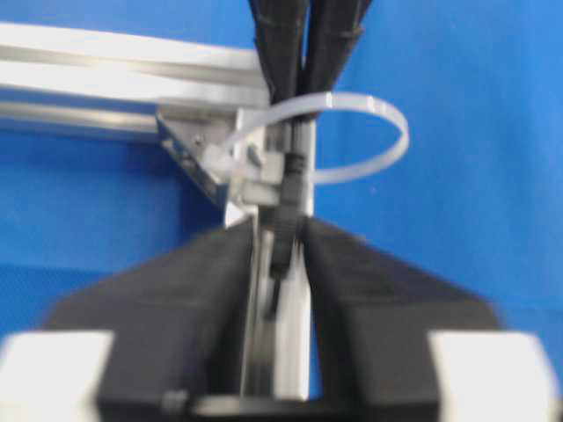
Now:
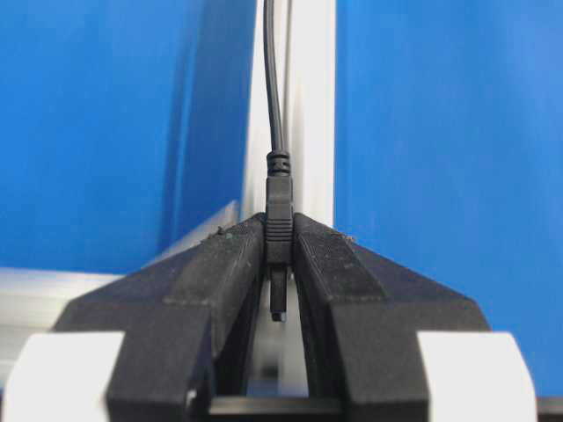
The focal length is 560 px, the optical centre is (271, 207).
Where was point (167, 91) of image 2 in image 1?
out of view
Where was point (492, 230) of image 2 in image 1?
out of view
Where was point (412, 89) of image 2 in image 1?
out of view
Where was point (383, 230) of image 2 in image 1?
out of view
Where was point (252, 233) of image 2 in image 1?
on the gripper
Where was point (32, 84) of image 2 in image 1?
out of view
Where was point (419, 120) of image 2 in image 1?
out of view
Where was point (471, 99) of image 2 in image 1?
out of view
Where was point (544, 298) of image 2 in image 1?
out of view
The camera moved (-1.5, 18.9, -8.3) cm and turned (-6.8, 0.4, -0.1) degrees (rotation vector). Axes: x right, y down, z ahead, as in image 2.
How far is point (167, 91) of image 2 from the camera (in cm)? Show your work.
Same point in image 1: out of view, so can't triangulate
Depth by eye ≈ 21.9 cm
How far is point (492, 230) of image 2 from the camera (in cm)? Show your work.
Same point in image 1: out of view, so can't triangulate
Depth by eye ≈ 21.2 cm
